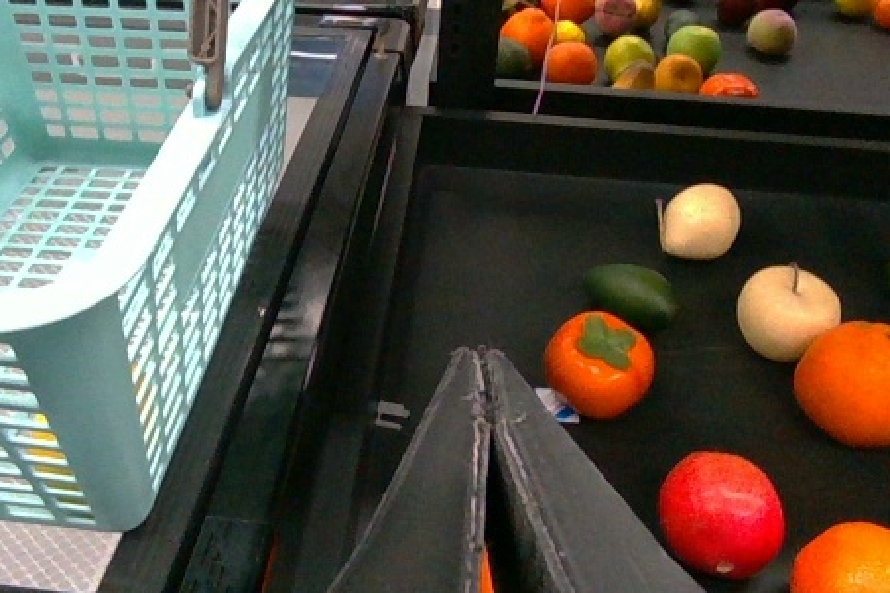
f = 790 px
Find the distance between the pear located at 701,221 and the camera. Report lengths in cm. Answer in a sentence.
The camera sees the pear located at 701,221 at a depth of 80.2 centimeters.

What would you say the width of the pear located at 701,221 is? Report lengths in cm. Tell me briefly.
The pear located at 701,221 is approximately 7.8 centimeters in width.

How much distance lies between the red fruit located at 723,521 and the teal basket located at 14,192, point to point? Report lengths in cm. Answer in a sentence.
The red fruit located at 723,521 and the teal basket located at 14,192 sit about 54.8 centimeters from each other.

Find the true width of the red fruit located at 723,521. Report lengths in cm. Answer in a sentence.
In reality, the red fruit located at 723,521 is 7.7 centimeters wide.

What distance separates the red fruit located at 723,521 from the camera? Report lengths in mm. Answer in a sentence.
In this image, the depth of the red fruit located at 723,521 is roughly 508 millimeters.

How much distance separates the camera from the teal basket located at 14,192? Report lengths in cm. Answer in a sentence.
The distance between the lens and the teal basket located at 14,192 is 58.2 centimeters.

